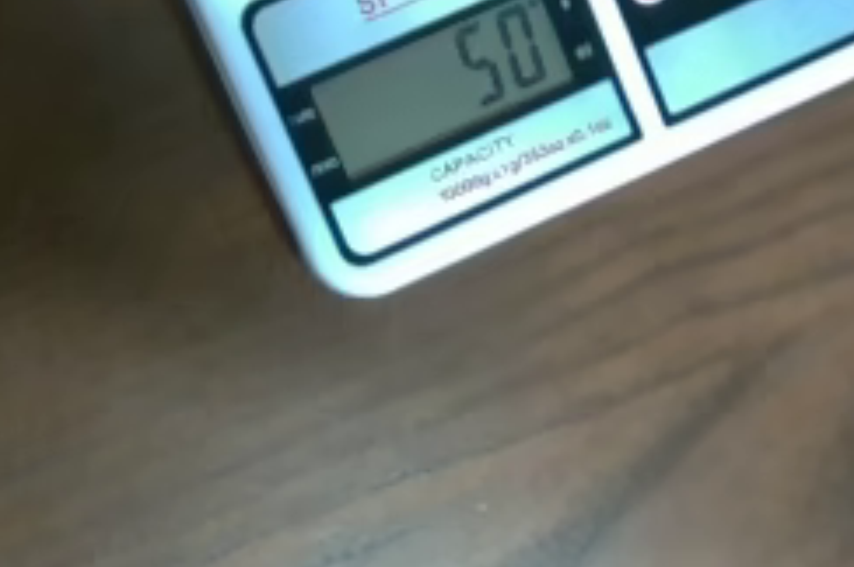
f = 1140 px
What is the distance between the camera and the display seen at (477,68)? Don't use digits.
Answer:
twenty-three centimetres
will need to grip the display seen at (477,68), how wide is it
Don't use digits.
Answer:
two centimetres
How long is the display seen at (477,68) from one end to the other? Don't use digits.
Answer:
five centimetres
